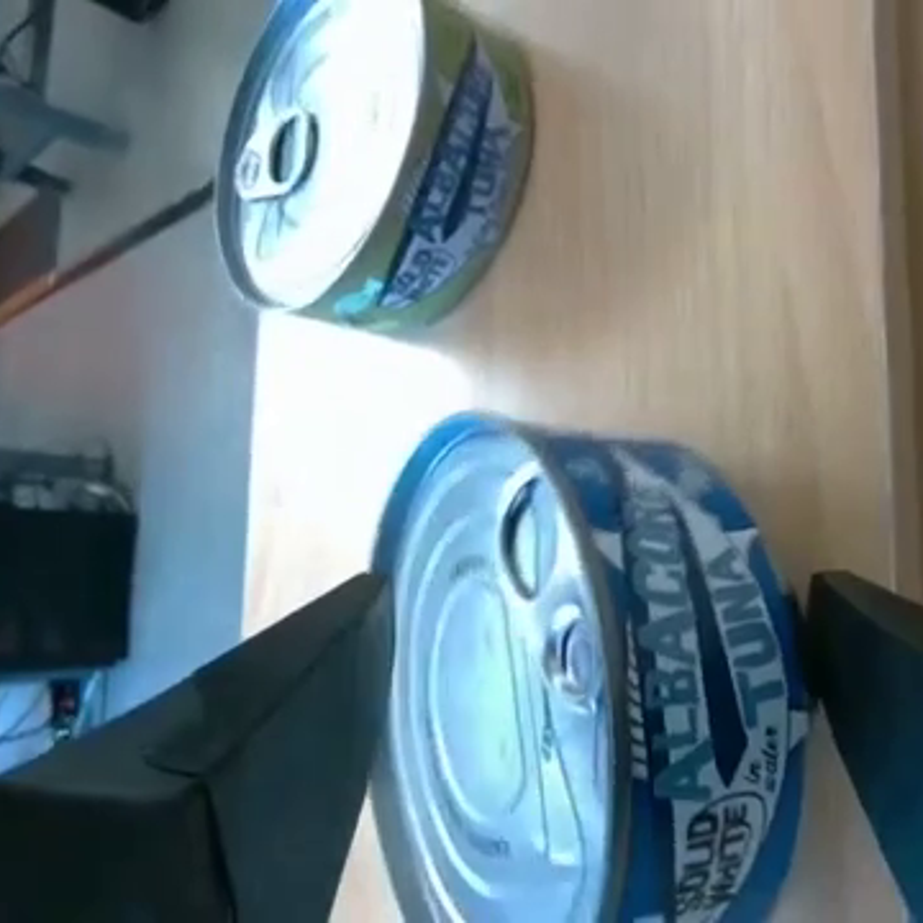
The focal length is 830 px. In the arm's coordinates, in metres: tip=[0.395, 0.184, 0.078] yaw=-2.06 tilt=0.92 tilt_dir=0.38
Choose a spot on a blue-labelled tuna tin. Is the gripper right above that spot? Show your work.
Blue-labelled tuna tin: at (608, 693)
Where the gripper would land: (612, 614)
Error right in the picture ≈ 0.014 m
Error up in the picture ≈ -0.009 m
Picture right, in the arm's axes = (cos(yaw), sin(yaw)) = (cos(-2.06), sin(-2.06)) = (-0.470, -0.883)
Picture up, in the arm's axes = (-sin(yaw), cos(yaw)) = (0.883, -0.470)
Move = error right · picture right + error up · picture up = 0.014 · (-0.470, -0.883) + (-0.009) · (0.883, -0.470) = (-0.015, -0.008) m
Goal = tip + move = (0.395, 0.184) + (-0.015, -0.008) = (0.380, 0.176) m
Distance to move = √((-0.015)² + (-0.008)²) = 0.017 m
Lined up (within 0.02 m)? 0.017 < 0.02, so yes
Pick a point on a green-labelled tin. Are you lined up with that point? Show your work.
Green-labelled tin: at (383, 155)
Where the gripper would land: (612, 614)
Error right in the picture ≈ -0.060 m
Error up in the picture ≈ 0.093 m
Picture right, in the arm's axes = (cos(yaw), sin(yaw)) = (cos(-2.06), sin(-2.06)) = (-0.470, -0.883)
Picture up, in the arm's axes = (-sin(yaw), cos(yaw)) = (0.883, -0.470)
Move = error right · picture right + error up · picture up = -0.060 · (-0.470, -0.883) + 0.093 · (0.883, -0.470) = (0.110, 0.009) m
Goal = tip + move = (0.395, 0.184) + (0.110, 0.009) = (0.505, 0.193) m
Distance to move = √(0.110² + 0.009²) = 0.110 m
Lined up (within 0.02 m)? 0.110 ≥ 0.02, so no
